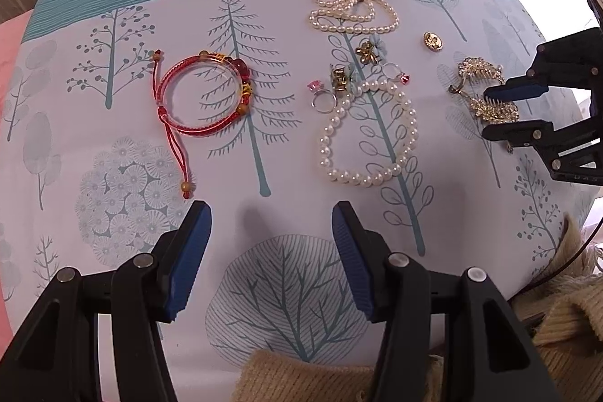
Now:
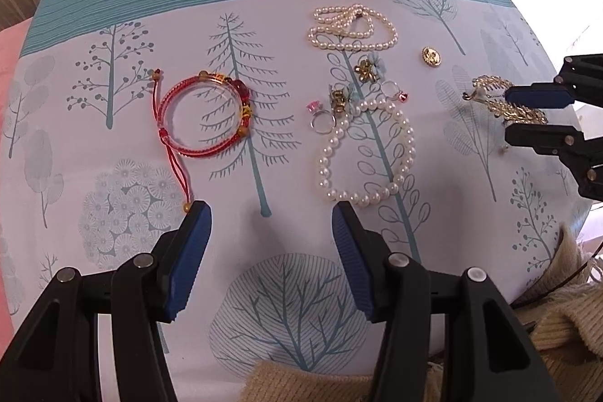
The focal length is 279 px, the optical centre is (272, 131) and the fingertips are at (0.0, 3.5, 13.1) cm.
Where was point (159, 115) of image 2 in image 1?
[158, 94]
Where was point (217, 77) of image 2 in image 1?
[217, 57]
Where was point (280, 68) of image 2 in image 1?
[281, 48]
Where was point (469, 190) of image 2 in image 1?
[472, 175]
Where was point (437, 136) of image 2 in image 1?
[439, 119]
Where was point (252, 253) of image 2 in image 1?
[251, 235]
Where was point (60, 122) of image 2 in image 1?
[60, 104]
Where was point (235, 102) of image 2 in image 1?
[235, 81]
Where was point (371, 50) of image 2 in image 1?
[373, 33]
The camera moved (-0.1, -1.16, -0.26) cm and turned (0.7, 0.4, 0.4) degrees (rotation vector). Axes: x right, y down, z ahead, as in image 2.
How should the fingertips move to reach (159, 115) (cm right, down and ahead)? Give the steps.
Same point in image 1: (158, 94)
Lens distortion: too large to triangulate
Depth by eye: about 18.0 cm
Right of the camera: about -7.8 cm
Down from the camera: about -1.1 cm
Offset = (right, down, depth) - fingertips = (-7.8, -1.1, 18.0) - (0.0, 3.5, 13.1) = (-7.8, -4.6, 4.9) cm
Between the fingers? no
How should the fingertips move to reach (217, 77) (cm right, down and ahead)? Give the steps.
Same point in image 1: (217, 57)
Lens distortion: too large to triangulate
Depth by eye: about 19.0 cm
Right of the camera: about -3.9 cm
Down from the camera: about -3.7 cm
Offset = (right, down, depth) - fingertips = (-3.9, -3.7, 19.0) - (0.0, 3.5, 13.1) = (-3.9, -7.2, 5.9) cm
Between the fingers? no
